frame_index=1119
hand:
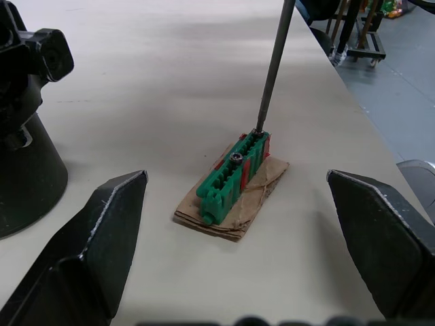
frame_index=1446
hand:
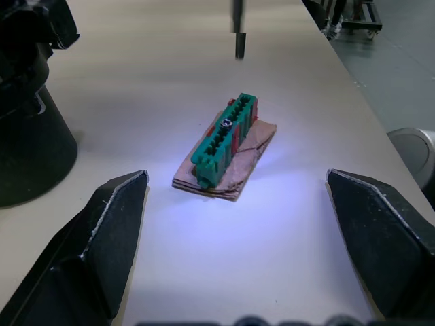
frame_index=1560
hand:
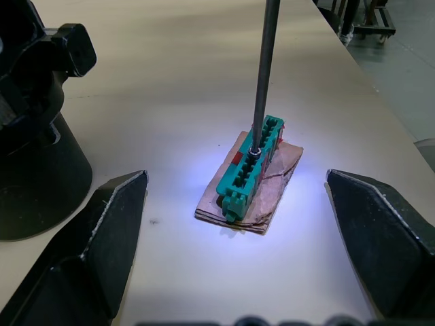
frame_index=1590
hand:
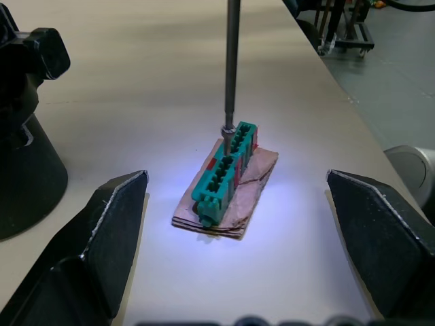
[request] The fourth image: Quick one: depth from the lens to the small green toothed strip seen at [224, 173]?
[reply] 3.9 in
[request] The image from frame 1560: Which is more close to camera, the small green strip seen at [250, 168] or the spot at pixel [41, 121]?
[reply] The spot at pixel [41, 121]
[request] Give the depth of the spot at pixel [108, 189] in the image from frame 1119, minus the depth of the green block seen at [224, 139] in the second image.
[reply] -1.1 in
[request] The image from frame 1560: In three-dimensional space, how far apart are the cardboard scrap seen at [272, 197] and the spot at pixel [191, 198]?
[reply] 1.2 in
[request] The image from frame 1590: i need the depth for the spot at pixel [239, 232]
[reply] 3.8 in
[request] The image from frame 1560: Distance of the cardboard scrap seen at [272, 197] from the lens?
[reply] 4.0 in
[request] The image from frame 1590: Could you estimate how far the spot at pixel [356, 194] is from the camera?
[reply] 3.2 in
